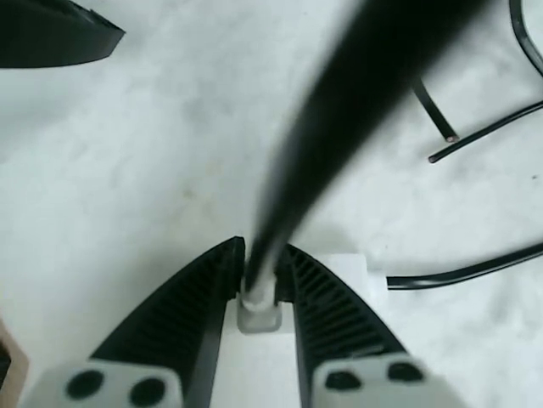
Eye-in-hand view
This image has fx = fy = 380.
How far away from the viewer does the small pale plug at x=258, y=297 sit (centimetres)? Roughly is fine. 12 cm
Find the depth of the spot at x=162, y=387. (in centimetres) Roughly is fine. 7 cm
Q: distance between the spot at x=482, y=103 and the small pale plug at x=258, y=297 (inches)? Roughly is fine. 5 in
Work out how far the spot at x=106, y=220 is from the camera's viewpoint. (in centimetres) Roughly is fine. 17 cm
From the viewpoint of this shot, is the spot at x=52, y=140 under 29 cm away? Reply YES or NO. YES
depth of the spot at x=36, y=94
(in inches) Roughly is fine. 7 in
